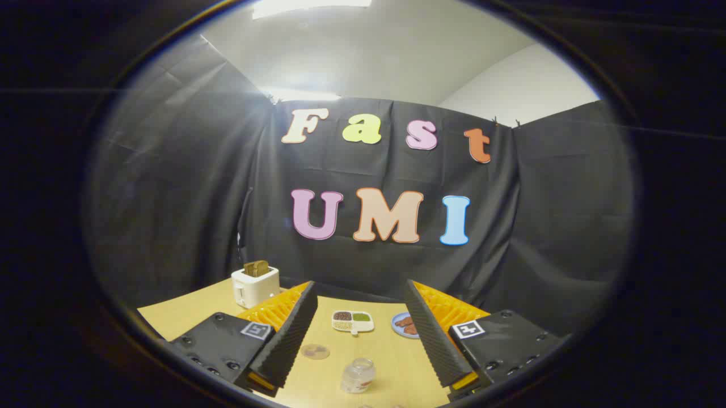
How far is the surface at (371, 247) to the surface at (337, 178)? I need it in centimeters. 45.6 cm
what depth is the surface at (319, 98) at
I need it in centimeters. 113.1 cm
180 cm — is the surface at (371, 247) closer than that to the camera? Yes
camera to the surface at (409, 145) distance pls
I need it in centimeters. 99.6 cm
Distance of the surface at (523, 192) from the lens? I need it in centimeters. 77.0 cm
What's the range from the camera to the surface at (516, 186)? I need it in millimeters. 823 mm
